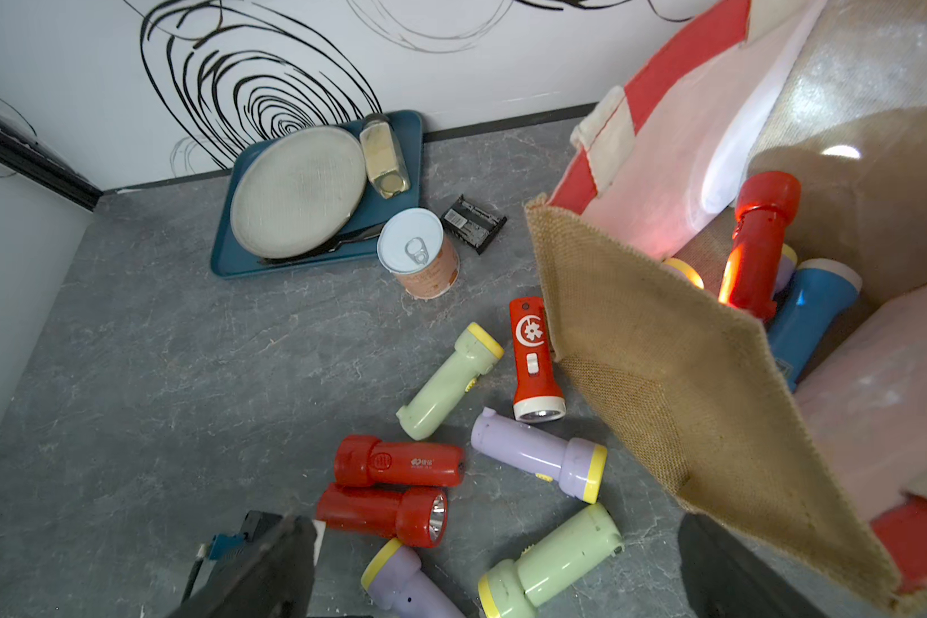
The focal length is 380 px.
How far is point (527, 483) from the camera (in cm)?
35.8
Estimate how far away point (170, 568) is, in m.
0.402
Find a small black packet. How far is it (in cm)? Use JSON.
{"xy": [470, 223], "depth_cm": 45.5}
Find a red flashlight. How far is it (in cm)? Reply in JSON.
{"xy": [767, 204], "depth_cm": 31.9}
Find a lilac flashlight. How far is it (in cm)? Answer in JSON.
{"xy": [515, 443], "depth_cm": 33.8}
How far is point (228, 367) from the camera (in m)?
0.473
